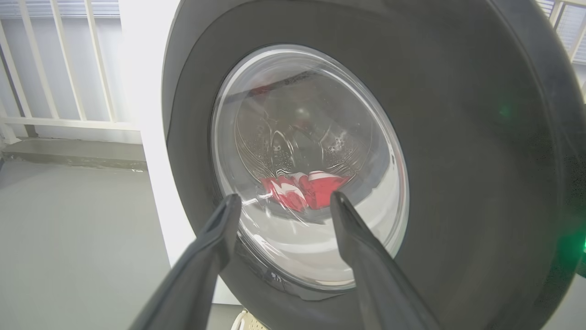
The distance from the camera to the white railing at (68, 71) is 998mm.
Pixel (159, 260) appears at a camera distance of 695mm.
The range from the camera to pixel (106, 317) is 521mm.
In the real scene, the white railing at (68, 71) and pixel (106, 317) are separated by 1121mm, point to point.
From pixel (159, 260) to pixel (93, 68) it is 975mm.
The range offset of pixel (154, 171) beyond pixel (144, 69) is 73mm.
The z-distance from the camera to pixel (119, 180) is 1131mm.
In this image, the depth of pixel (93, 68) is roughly 1014mm.
